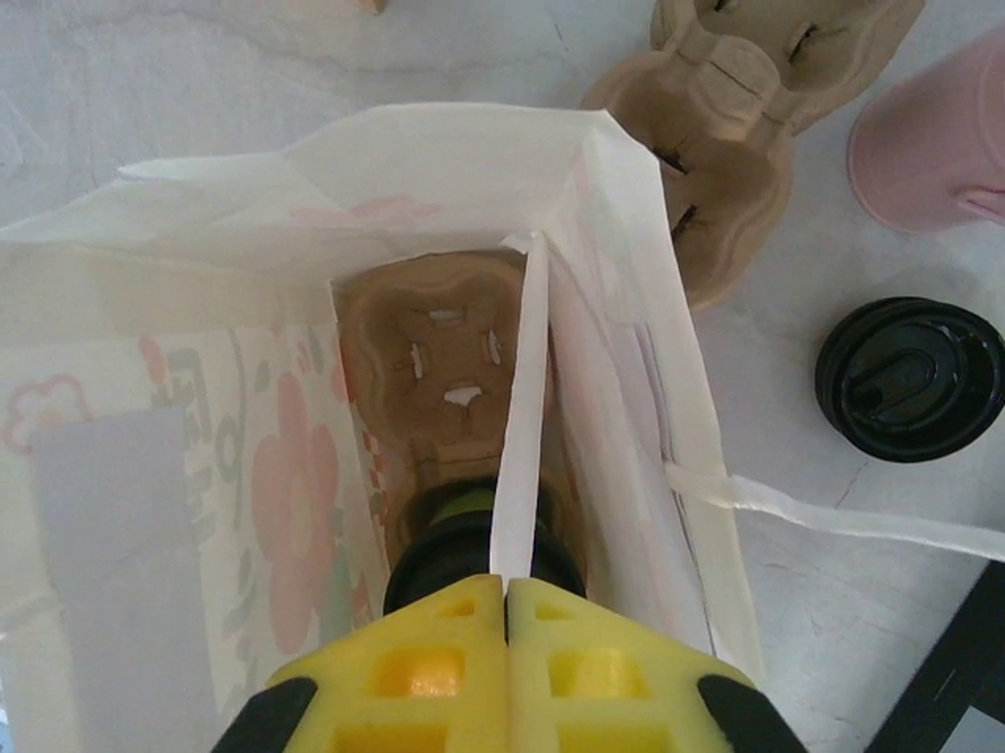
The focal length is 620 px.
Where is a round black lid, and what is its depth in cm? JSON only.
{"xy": [911, 378], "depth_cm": 34.7}
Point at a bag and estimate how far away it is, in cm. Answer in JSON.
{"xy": [237, 472], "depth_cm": 18.9}
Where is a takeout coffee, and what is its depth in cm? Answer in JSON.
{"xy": [448, 542], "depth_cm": 25.9}
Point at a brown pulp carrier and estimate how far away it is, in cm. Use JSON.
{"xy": [432, 336], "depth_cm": 36.7}
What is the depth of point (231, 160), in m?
0.103
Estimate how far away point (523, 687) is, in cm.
6.1
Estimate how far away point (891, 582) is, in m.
0.388
